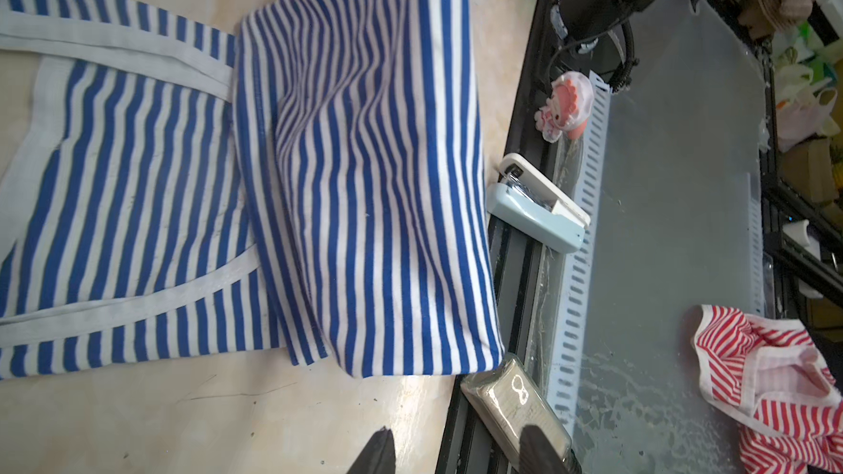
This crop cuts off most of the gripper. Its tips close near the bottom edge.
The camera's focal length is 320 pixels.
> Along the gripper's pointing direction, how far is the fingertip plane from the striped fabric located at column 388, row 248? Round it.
approximately 3 inches
